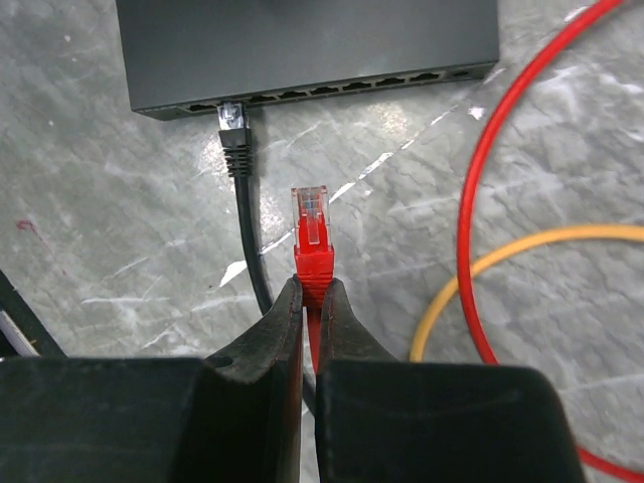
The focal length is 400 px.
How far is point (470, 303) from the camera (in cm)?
18.1
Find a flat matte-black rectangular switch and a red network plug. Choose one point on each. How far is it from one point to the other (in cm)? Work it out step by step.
Flat matte-black rectangular switch: at (303, 45), depth ≈ 16.2 cm
Red network plug: at (310, 215), depth ≈ 12.9 cm
Difference in the image plane ≈ 7.2 cm
Depth difference = 16.2 − 12.9 = 3.3 cm
Total distance = √(difference in the image plane² + depth difference²) = √(7.2² + 3.3²) = 7.9 cm
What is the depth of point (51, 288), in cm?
22.2
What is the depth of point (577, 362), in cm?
18.7
